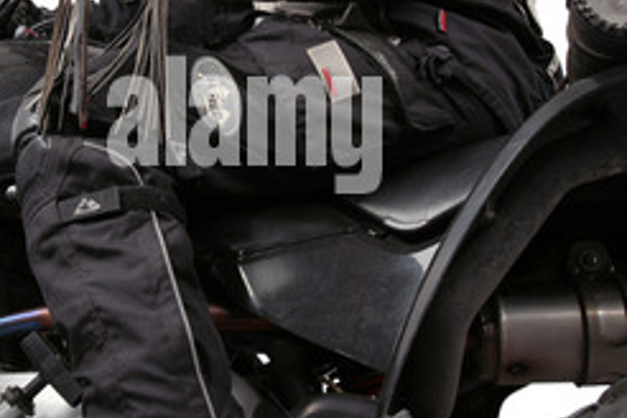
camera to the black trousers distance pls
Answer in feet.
5.6 feet
